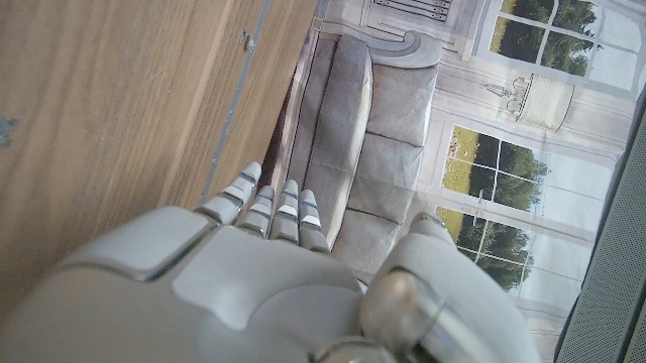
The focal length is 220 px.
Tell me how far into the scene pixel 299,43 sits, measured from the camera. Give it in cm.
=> about 51.9 centimetres
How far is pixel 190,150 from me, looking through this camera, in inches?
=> about 9.5 inches
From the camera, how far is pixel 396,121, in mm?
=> about 552 millimetres
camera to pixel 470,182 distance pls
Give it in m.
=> about 0.555 metres
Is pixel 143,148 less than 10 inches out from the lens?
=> yes
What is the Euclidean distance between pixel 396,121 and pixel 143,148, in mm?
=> about 506 millimetres
